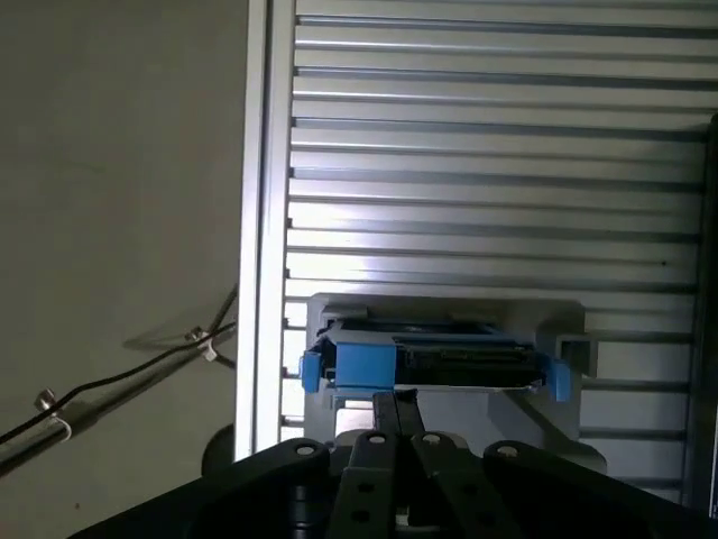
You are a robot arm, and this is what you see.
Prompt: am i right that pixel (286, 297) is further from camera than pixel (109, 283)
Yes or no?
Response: No

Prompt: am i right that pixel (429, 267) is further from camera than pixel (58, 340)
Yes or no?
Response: No

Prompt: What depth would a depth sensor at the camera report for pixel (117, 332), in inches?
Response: 46.6

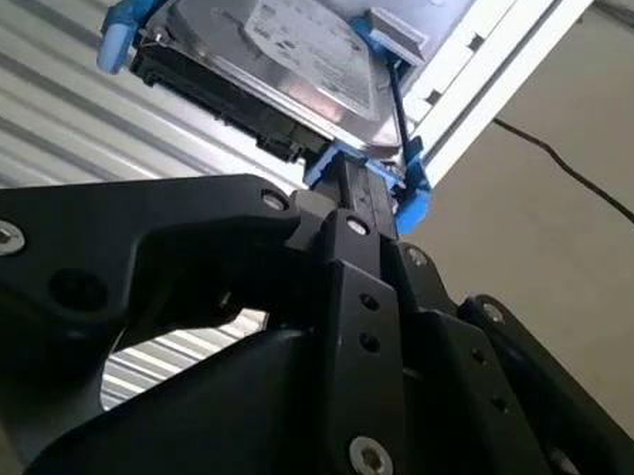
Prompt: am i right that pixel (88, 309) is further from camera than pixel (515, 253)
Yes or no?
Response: No

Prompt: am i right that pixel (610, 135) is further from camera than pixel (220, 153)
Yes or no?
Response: Yes

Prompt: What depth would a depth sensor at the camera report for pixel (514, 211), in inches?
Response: 53.0

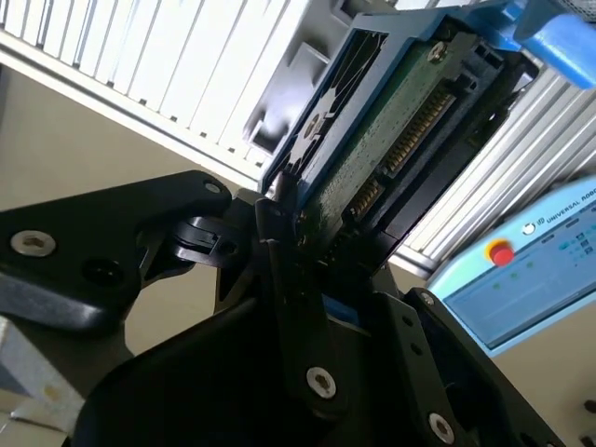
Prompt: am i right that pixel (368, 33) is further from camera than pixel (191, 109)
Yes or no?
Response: No

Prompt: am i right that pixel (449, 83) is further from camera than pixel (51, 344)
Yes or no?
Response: Yes

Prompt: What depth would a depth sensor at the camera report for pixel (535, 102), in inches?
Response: 17.6

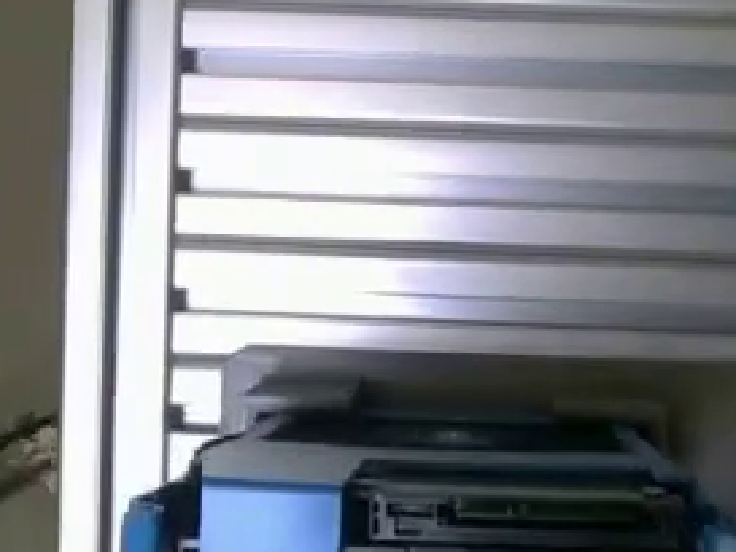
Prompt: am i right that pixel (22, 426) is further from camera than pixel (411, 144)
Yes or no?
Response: Yes

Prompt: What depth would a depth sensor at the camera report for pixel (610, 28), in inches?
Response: 13.7

